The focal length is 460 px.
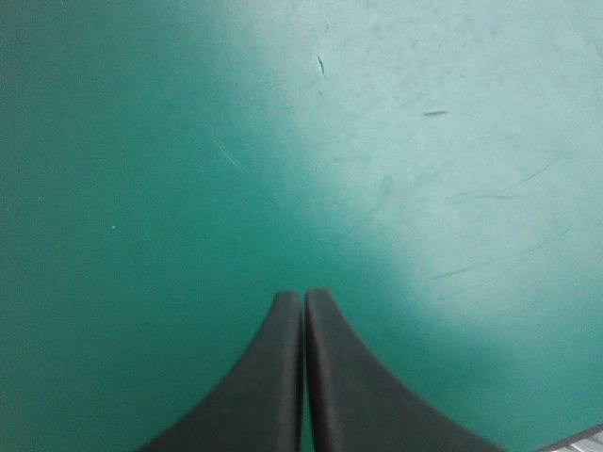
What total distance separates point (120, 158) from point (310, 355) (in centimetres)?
13.9

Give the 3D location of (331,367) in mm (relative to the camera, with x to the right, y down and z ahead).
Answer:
(6, 29, 81)

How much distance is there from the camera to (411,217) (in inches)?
7.00

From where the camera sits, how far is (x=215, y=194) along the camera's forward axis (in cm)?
19.1

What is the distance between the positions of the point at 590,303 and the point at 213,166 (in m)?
0.15

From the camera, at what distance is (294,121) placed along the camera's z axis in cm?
18.9

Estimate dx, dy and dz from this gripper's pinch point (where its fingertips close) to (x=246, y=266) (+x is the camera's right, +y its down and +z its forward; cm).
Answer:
(-2.2, -0.6, 6.7)

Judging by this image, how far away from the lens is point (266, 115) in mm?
191

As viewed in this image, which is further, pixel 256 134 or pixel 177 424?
pixel 256 134

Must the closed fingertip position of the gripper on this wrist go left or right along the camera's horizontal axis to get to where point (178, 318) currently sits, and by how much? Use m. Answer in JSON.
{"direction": "left", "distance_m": 0.050}

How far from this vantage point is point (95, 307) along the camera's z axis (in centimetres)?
19.6

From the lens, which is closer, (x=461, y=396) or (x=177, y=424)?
(x=177, y=424)

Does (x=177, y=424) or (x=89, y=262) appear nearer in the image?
(x=177, y=424)

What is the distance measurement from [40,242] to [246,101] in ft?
0.35

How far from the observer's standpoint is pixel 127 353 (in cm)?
19.2

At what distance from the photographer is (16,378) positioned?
199 millimetres

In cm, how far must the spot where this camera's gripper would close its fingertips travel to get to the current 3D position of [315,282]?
6.2

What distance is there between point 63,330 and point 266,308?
0.287 feet

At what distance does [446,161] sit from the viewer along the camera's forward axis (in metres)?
0.18

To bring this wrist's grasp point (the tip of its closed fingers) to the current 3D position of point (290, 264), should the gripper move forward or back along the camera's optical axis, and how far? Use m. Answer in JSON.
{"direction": "forward", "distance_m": 0.064}

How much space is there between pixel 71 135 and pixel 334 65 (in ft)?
0.38

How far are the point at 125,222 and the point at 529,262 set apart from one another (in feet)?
0.52

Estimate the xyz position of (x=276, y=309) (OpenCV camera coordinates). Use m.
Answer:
(-0.005, 0.024, 0.104)

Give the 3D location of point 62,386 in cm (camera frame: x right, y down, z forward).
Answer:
(-9.8, 7.6, 19.5)

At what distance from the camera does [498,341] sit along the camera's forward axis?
170mm
